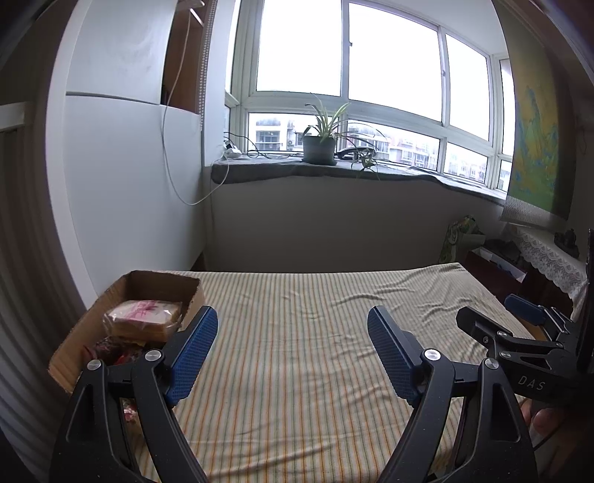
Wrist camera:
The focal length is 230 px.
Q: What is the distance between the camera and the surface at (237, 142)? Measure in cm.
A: It's about 134.5 centimetres away.
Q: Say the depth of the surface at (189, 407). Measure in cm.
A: I'd estimate 19.3 centimetres.
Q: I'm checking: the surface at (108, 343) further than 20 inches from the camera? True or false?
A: False.
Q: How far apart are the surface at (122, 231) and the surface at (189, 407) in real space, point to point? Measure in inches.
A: 12.8 inches or so.
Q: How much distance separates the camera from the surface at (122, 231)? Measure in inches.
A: It's about 13.4 inches away.
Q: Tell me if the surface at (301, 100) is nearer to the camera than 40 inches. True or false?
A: False.
